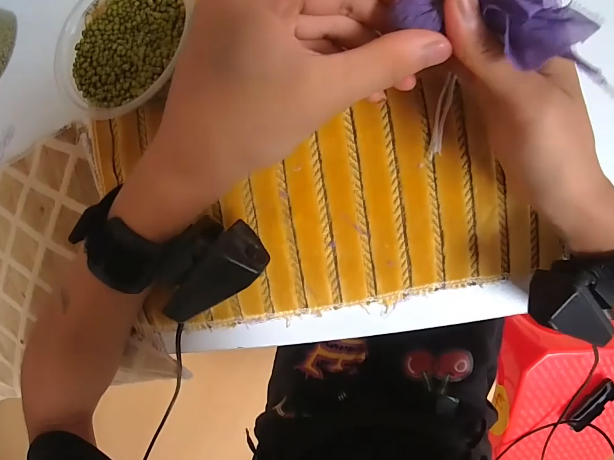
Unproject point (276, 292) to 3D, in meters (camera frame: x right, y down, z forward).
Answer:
(-0.019, 0.039, 0.236)

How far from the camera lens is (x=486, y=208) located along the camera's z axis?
213mm

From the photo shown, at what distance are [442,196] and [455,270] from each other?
1.82 inches

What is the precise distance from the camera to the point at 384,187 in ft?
0.722

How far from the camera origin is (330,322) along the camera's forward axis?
0.776ft

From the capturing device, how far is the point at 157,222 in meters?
0.149

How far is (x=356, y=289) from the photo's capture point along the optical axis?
0.230 m

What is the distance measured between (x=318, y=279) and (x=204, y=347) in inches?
3.83

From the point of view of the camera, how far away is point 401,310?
0.231 m

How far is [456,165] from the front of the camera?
212 millimetres

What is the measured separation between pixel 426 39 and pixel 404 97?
0.086 m

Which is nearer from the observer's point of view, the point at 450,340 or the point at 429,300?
the point at 429,300

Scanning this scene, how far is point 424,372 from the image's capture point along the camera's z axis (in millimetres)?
398

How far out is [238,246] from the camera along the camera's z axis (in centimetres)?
18.3

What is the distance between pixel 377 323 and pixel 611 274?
0.481ft

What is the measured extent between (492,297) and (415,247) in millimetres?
63

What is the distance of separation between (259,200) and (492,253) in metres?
0.146

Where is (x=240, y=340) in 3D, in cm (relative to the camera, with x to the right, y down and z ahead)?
(-4.5, 7.3, 24.7)

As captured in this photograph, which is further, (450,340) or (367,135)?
(450,340)

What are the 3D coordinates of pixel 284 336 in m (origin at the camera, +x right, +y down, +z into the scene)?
(-0.015, 0.069, 0.242)
